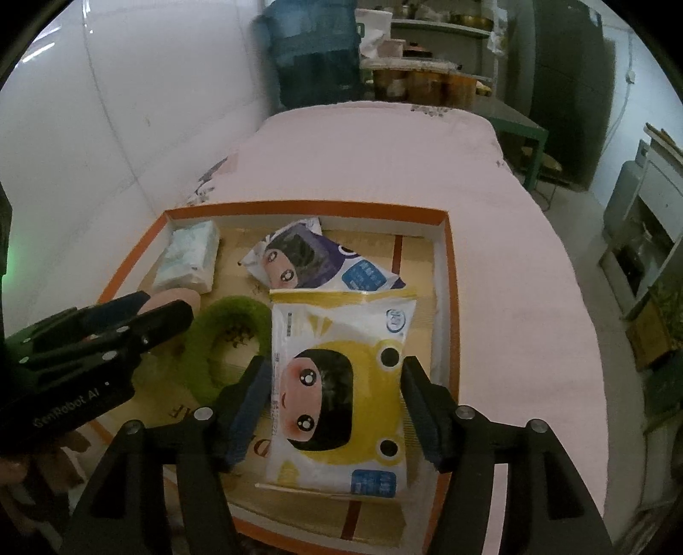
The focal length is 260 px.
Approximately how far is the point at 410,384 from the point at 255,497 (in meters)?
0.109

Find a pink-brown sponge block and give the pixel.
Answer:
[179,297]

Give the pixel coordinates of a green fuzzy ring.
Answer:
(214, 333)

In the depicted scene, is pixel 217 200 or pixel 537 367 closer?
pixel 537 367

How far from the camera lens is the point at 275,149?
0.399 metres

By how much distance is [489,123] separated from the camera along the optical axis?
0.427m

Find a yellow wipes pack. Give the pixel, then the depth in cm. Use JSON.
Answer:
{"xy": [342, 384], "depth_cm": 12.0}

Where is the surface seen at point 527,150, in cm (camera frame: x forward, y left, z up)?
(92.9, -96.9, 72.0)

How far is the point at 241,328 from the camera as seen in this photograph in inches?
6.83

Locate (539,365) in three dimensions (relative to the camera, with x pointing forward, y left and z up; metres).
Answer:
(0.137, -0.140, -0.051)

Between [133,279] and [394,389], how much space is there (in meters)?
0.270

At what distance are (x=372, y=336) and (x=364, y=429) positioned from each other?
46 millimetres

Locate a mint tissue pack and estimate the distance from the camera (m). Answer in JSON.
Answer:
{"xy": [190, 256], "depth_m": 0.193}

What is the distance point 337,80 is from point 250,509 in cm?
85.6

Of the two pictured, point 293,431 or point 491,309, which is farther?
point 491,309

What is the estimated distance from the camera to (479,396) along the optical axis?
13.4 centimetres

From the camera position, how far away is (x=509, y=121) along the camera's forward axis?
0.485m

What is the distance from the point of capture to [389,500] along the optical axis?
0.097 metres

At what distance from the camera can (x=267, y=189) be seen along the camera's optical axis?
0.307m

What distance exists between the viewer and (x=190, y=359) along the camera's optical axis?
14.5 cm

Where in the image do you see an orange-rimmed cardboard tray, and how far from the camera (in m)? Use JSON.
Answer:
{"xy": [448, 273], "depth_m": 0.165}

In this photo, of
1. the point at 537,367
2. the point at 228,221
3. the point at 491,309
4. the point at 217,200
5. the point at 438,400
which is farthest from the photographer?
the point at 217,200
